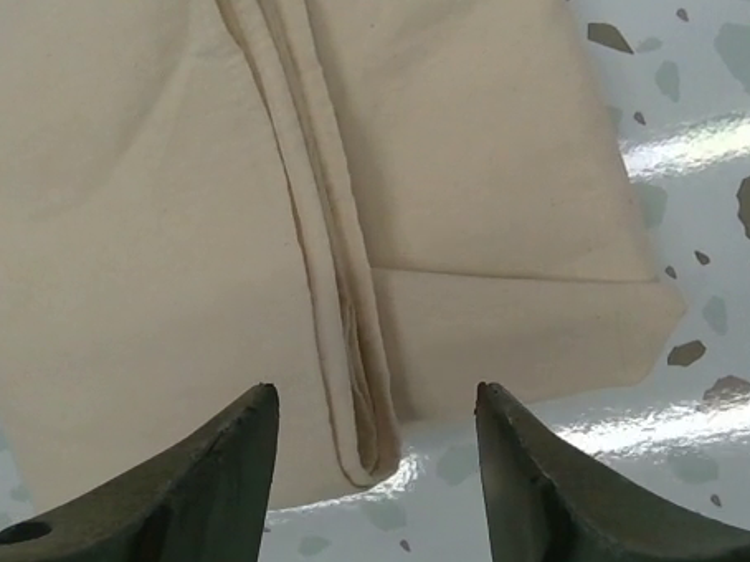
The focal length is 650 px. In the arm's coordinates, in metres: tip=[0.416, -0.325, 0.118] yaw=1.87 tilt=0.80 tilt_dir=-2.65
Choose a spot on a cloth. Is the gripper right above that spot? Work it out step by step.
Cloth: pixel (250, 133)
Where the gripper would land: (423, 350)
Offset right in the image ≈ -0.056 m
Offset up in the image ≈ 0.071 m
Image right, in the arm's axes = (cos(yaw), sin(yaw)) = (cos(1.87), sin(1.87)) = (-0.295, 0.956)
Image up, in the arm's axes = (-sin(yaw), cos(yaw)) = (-0.956, -0.295)
Move = offset right · image right + offset up · image up = -0.056 · (-0.295, 0.956) + 0.071 · (-0.956, -0.295) = (-0.051, -0.074) m
New position = tip + move = (0.416, -0.325) + (-0.051, -0.074) = (0.365, -0.399) m
Distance to move = √((-0.051)² + (-0.074)²) = 0.090 m
Lined up (within 0.02 m)? 0.090 ≥ 0.02, so no
